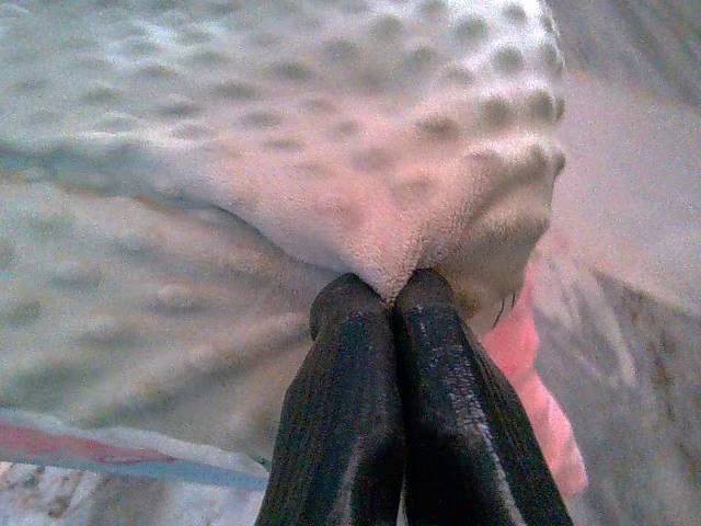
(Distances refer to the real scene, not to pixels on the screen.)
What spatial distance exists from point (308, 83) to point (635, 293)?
540mm

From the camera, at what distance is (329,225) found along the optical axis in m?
0.096

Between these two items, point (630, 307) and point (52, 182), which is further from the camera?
point (630, 307)

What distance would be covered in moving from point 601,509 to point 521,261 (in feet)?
1.496

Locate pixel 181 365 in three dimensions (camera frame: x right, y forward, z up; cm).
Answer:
(-4.0, 10.4, -2.5)

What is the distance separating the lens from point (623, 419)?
0.481 meters

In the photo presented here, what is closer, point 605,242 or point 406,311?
point 406,311

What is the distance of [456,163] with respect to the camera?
109mm

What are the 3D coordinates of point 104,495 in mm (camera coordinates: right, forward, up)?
(-267, 481, -255)

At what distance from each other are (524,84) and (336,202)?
7.5 cm

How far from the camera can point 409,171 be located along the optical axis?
0.106 m

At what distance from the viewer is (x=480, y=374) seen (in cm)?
6.2

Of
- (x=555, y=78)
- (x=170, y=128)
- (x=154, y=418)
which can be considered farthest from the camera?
(x=555, y=78)

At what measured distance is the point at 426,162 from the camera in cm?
10.9

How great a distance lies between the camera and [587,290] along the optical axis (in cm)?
54.1

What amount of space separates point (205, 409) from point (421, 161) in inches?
3.06

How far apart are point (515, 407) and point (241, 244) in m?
0.073

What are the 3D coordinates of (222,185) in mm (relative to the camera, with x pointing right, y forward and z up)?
(-31, 108, 18)

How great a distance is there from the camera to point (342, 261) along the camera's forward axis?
0.304ft

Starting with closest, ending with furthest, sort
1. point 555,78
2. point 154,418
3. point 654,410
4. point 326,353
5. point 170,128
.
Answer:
point 326,353
point 154,418
point 170,128
point 555,78
point 654,410

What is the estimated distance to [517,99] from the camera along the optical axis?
0.422ft

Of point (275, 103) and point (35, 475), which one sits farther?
point (35, 475)

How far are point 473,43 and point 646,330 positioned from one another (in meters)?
0.506
